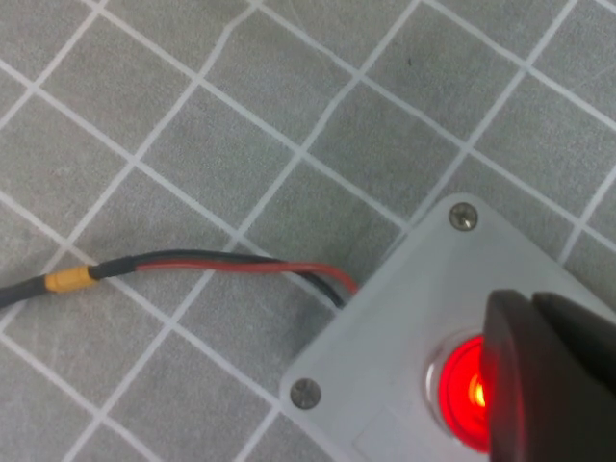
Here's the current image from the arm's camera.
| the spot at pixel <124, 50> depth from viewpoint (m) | 0.22 |
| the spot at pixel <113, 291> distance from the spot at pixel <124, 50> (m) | 0.09 |
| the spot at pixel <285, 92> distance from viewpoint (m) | 0.21 |
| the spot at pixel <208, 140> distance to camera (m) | 0.21 |
